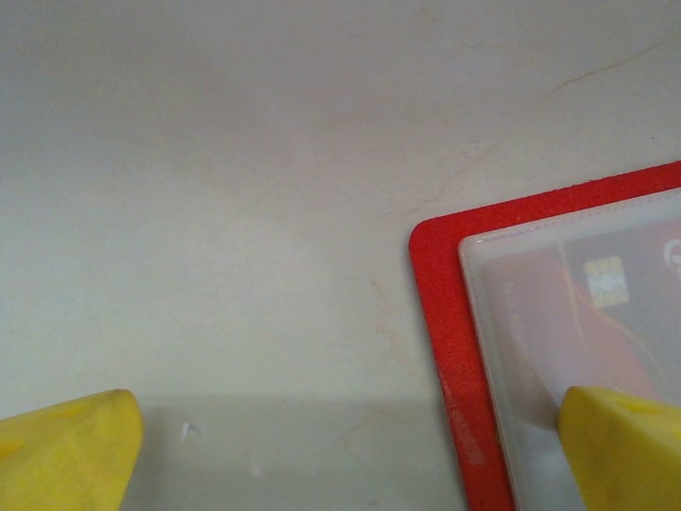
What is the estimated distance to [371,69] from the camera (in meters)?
0.104

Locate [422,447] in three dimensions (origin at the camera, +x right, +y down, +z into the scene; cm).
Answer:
(2.0, 4.8, 10.4)

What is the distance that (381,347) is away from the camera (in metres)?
0.104

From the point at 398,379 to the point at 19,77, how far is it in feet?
0.416

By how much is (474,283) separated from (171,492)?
0.311 feet

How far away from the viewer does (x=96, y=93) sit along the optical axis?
109 mm

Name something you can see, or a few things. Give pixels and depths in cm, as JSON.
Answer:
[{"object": "card holder", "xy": [442, 341], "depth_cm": 10.2}]

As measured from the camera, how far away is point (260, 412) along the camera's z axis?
0.349 feet

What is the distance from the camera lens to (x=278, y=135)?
105 millimetres

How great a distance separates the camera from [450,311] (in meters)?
0.101

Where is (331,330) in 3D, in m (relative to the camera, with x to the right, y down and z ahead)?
(-0.002, 0.019, 0.105)

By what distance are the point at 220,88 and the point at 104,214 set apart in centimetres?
4.5

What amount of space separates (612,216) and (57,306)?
0.467ft

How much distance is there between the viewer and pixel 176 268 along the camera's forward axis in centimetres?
10.8

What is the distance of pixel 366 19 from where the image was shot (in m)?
0.104
